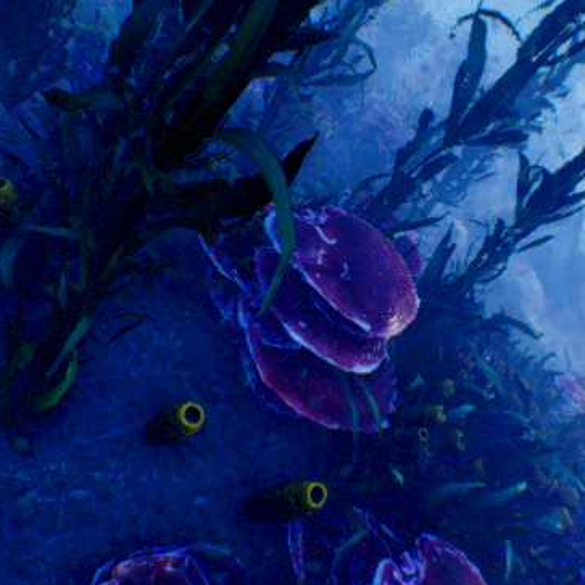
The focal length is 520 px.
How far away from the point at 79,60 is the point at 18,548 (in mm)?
4146

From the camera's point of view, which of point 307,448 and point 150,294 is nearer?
point 150,294

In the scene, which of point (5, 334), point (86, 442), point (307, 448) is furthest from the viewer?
point (307, 448)

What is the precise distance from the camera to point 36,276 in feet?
10.6

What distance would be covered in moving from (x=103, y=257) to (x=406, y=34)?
14314mm

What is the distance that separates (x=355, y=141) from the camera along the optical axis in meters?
10.2

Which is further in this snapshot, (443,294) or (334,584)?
(443,294)

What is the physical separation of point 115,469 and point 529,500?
3313 millimetres

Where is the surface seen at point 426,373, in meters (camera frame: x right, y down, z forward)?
(1.22, 0.72, 4.55)

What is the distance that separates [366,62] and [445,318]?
466 inches

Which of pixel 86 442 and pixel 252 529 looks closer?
pixel 86 442

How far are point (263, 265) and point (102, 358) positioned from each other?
1.12 meters

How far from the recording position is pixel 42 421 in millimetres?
3209

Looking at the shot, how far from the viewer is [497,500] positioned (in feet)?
12.0

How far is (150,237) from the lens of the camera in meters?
2.22

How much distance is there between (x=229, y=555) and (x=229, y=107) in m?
2.75

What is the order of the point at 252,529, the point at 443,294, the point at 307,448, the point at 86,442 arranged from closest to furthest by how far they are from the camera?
the point at 86,442 → the point at 252,529 → the point at 307,448 → the point at 443,294

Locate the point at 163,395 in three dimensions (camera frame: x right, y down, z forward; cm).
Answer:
(-77, 63, 347)

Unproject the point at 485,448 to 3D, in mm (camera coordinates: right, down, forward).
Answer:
(1815, 1445, 4658)

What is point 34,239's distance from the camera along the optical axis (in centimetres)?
332

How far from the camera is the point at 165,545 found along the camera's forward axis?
3.19 metres

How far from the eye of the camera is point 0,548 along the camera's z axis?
295 centimetres

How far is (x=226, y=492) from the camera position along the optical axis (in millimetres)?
3442
